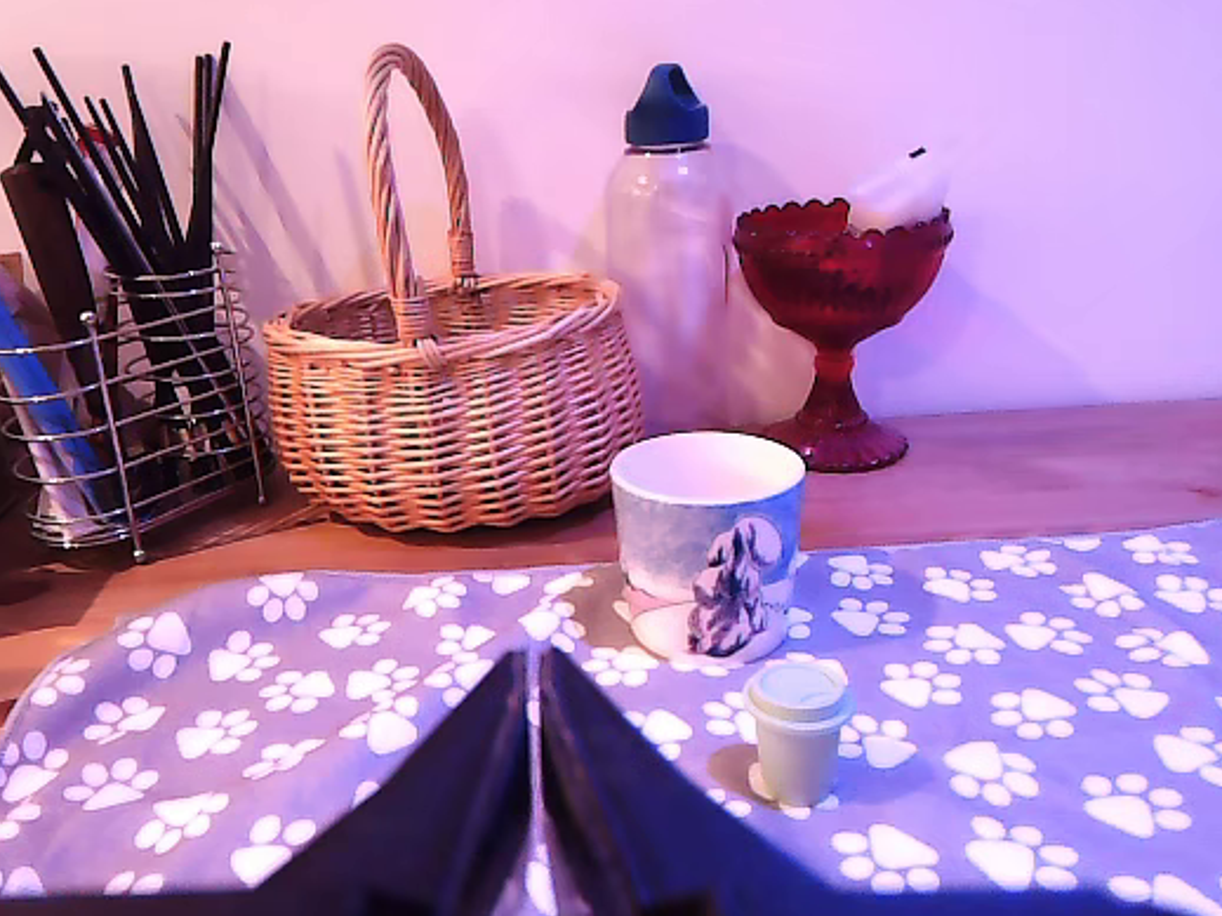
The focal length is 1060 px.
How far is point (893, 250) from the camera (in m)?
0.571
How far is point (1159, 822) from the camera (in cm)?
33.7
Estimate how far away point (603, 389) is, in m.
0.579
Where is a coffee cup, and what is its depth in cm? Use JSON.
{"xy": [709, 540], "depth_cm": 41.5}
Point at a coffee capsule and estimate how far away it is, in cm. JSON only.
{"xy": [801, 731], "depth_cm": 34.5}
